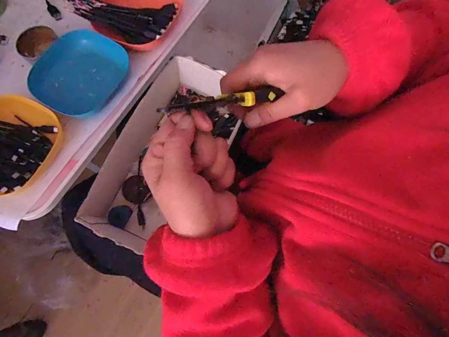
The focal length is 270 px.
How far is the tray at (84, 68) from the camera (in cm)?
42.0
